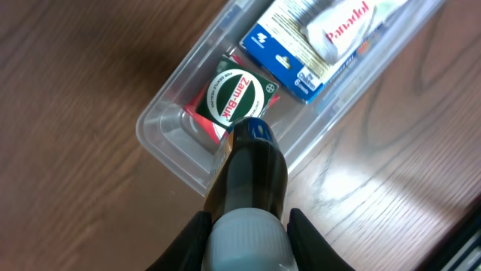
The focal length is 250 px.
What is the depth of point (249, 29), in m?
0.26
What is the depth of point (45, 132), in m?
0.31
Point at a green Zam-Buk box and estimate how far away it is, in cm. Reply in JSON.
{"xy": [239, 93], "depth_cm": 23.8}
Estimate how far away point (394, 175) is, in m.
0.32
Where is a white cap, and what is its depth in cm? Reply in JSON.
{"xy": [249, 244], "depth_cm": 6.8}
